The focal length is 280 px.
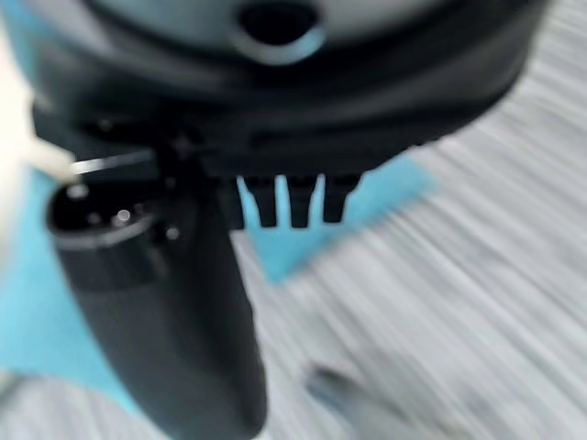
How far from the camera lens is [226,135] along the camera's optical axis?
0.061 meters

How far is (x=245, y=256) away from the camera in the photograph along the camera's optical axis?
0.638 metres

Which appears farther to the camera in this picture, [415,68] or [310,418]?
[310,418]

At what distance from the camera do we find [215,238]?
84 millimetres

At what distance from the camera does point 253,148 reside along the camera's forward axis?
0.065 m

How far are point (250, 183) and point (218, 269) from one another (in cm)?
3.4

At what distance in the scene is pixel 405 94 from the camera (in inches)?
2.06

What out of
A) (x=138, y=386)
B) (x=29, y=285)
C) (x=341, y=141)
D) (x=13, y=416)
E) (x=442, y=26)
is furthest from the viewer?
(x=13, y=416)

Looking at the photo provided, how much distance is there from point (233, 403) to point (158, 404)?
2.6cm

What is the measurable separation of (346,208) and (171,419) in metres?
0.503

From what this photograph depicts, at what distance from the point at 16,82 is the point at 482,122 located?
80.2cm

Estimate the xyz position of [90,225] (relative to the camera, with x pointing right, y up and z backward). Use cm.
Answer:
(-4.9, 0.1, -6.8)

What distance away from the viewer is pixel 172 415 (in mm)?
97

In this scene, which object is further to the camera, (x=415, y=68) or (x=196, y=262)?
(x=196, y=262)

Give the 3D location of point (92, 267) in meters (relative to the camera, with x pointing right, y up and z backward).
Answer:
(-0.048, -0.009, -0.066)

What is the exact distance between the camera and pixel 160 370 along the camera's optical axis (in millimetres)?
86

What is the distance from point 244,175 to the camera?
74 mm

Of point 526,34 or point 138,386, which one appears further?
point 138,386

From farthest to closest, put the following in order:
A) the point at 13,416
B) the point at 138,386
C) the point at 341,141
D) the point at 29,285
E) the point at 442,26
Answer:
the point at 13,416 > the point at 29,285 > the point at 138,386 > the point at 341,141 > the point at 442,26

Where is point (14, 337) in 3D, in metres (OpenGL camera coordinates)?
(-0.459, -0.178, -0.452)

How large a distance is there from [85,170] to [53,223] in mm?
14

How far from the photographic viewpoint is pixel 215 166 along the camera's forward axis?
2.74 inches

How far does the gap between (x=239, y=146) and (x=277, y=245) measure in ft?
1.658
